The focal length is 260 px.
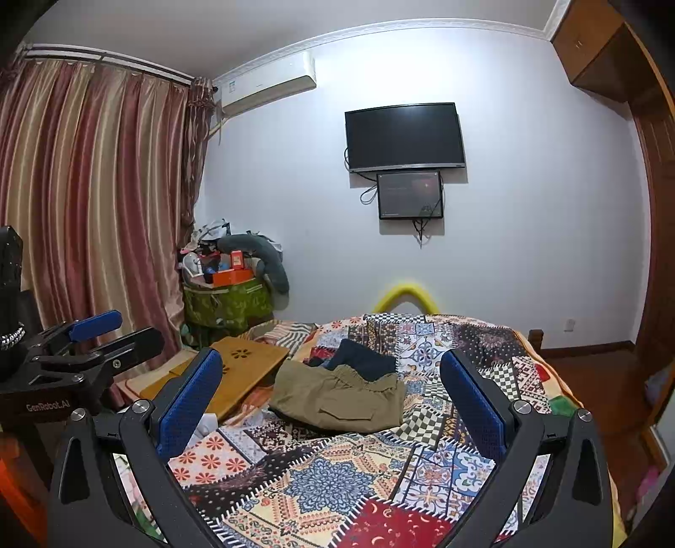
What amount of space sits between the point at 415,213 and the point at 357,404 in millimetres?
1255

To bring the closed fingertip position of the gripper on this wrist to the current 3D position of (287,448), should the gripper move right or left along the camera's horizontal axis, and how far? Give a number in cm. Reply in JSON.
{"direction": "left", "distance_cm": 8.8}

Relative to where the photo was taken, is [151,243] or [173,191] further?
[173,191]

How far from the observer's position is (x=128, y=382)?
915mm

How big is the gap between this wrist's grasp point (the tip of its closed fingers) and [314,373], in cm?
55.5

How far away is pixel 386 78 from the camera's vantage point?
1.37 metres

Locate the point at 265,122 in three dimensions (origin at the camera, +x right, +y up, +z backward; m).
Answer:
(-0.510, 1.266, -1.771)

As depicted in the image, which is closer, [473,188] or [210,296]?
[473,188]

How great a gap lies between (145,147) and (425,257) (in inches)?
86.28

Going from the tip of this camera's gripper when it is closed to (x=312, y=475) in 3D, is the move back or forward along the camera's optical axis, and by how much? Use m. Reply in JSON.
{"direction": "forward", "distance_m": 0.179}

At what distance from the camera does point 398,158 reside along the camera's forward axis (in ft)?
4.71

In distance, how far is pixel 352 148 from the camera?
1522mm

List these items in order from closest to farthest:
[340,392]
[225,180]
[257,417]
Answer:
[340,392] < [257,417] < [225,180]

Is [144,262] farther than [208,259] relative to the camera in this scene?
No

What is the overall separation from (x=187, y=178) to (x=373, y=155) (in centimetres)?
151.3

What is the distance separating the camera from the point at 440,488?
0.884 ft

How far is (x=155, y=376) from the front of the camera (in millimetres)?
973

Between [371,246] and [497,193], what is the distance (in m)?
0.92

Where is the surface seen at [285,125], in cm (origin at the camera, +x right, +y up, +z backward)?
(-33.4, 117.8, -172.0)

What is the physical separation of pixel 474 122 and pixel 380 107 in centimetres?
62.9

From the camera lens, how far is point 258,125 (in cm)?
180.0

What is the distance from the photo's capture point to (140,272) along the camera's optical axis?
1.43 metres

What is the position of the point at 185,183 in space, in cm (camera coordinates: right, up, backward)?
(-121.1, 81.4, -184.8)

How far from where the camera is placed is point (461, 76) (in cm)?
118.3

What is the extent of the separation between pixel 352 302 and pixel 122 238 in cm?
167.4

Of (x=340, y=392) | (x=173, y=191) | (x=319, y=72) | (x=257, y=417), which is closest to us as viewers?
(x=340, y=392)

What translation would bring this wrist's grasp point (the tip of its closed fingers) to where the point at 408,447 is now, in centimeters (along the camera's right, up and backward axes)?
(13.9, -26.1, -25.0)
